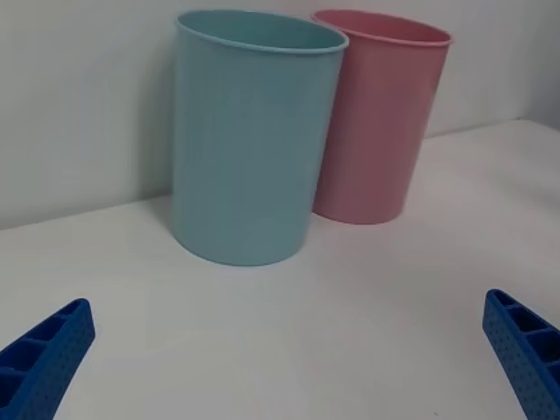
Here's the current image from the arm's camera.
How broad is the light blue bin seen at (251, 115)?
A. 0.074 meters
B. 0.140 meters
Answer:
B
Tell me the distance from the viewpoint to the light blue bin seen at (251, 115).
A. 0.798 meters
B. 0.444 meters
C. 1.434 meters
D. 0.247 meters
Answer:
B
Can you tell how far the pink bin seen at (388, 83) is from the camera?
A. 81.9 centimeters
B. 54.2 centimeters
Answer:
B
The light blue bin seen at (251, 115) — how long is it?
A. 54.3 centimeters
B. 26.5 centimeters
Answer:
B
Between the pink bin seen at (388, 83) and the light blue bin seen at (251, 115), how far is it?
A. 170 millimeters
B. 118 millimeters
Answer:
A
